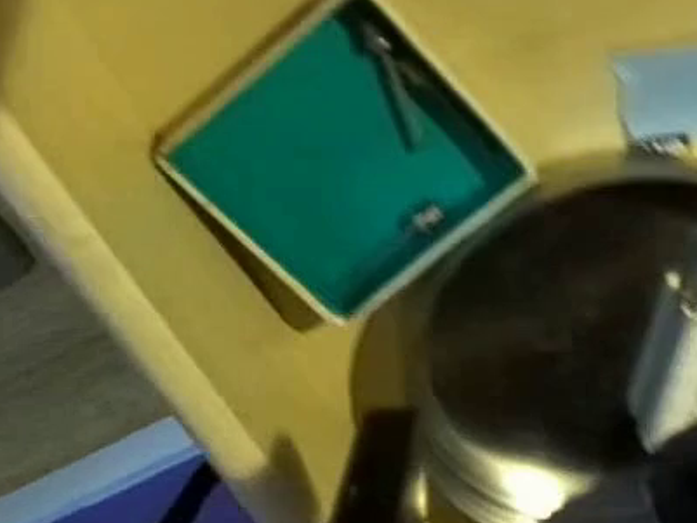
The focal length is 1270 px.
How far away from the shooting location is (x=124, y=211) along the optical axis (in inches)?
12.20

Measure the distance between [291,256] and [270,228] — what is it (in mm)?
11

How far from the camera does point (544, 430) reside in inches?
15.68

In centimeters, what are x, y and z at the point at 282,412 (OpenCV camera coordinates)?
(-1.7, 4.1, 35.0)

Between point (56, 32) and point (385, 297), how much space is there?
0.113m

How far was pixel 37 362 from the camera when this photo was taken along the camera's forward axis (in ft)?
5.339

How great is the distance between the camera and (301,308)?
1.254ft

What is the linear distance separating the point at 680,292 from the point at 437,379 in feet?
0.259

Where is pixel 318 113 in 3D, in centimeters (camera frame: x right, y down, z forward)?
(-0.7, -3.9, 34.5)

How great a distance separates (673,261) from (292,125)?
12.0cm

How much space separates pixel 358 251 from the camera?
14.42 inches

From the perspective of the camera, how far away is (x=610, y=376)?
391mm

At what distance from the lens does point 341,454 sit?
14.96 inches

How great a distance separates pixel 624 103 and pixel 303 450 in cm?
13.0

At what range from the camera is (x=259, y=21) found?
1.098 feet

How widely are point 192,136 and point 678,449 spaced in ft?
0.555

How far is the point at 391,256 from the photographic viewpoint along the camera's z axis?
0.367 m

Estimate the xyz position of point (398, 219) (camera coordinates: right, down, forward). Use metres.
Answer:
(0.015, -0.012, 0.362)
